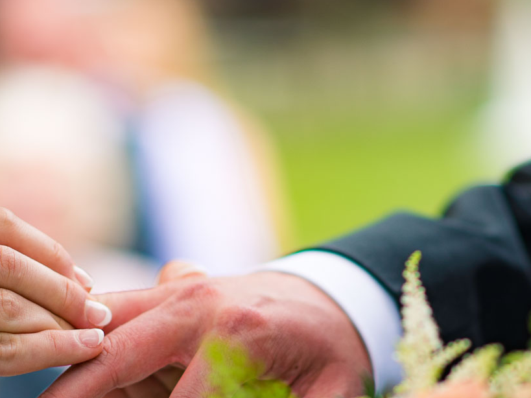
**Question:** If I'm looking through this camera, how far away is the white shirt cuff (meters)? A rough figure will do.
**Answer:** 0.58 m

